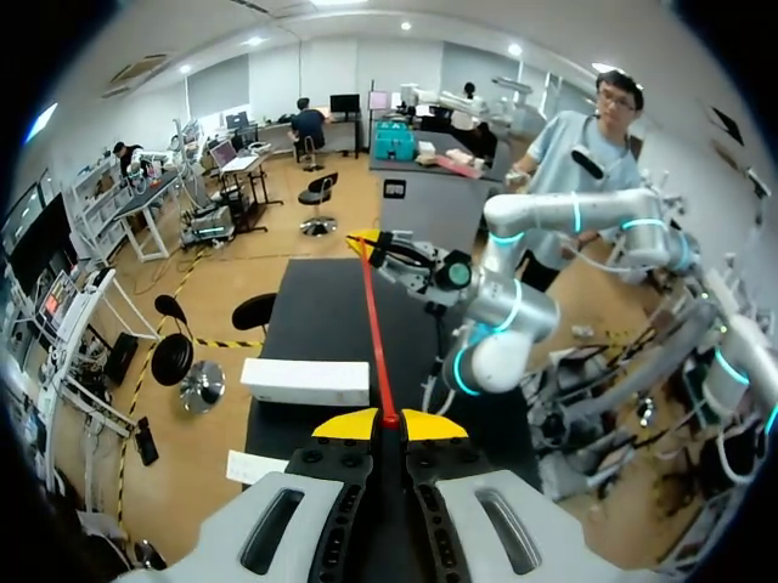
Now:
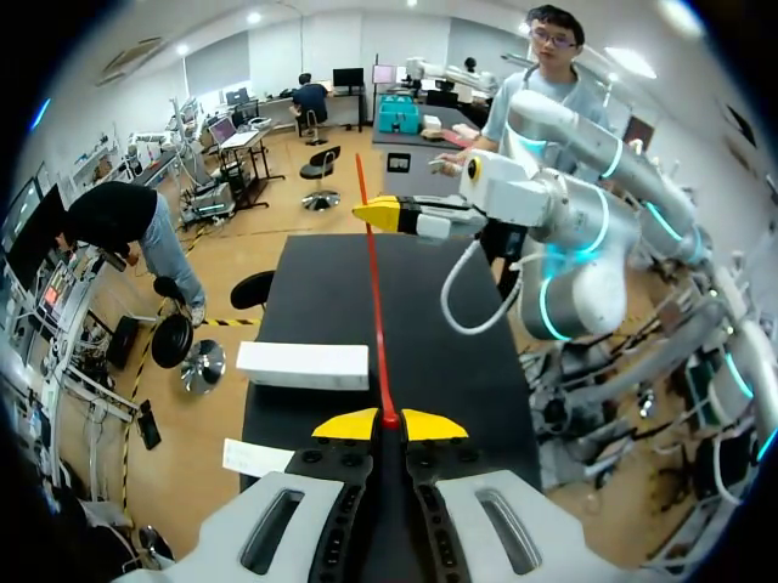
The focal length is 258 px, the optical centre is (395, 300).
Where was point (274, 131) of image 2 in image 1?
[273, 156]
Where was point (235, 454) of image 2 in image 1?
[239, 465]
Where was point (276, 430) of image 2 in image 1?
[279, 443]
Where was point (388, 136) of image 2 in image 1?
[384, 163]
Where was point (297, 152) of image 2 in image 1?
[295, 178]
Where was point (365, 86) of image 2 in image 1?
[361, 112]
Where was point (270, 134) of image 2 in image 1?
[269, 159]
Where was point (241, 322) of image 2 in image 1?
[241, 344]
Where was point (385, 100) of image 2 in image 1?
[381, 126]
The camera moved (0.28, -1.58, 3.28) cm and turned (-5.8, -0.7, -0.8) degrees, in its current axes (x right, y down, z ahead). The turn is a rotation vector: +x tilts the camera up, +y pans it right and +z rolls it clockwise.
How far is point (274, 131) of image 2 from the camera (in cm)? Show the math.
Match in image 1: (273, 156)
Lens distortion: too large to triangulate
Depth by eye: about 383.0 cm
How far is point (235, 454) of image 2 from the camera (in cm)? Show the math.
Match in image 1: (239, 465)
Lens distortion: too large to triangulate
Depth by eye: about 34.2 cm
